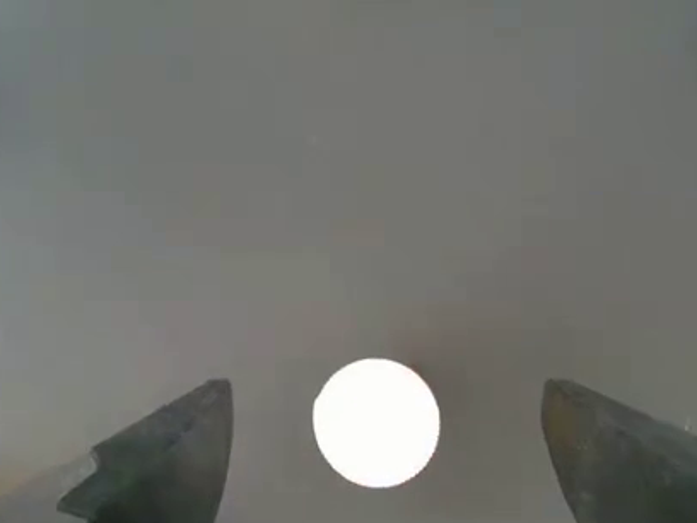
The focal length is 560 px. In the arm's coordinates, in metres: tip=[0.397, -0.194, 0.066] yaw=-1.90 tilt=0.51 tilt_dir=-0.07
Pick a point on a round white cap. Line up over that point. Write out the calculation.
Round white cap: at (378, 424)
Where the gripper would land: (388, 409)
Gap right in the picture: about -0.002 m
Gap up in the picture: about -0.004 m
Picture right, in the arm's axes = (cos(yaw), sin(yaw)) = (cos(-1.90), sin(-1.90)) = (-0.323, -0.946)
Picture up, in the arm's axes = (-sin(yaw), cos(yaw)) = (0.946, -0.323)
Move = gap right * picture right + gap up * picture up = -0.002 * (-0.323, -0.946) + (-0.004) * (0.946, -0.323) = (-0.003, 0.003) m
Target = tip + move = (0.397, -0.194) + (-0.003, 0.003) = (0.394, -0.191) m
Length of the move = sqrt((-0.003)^2 + 0.003^2) = 0.004 m
Already lined up (within 0.02 m)? 0.004 < 0.02, so yes
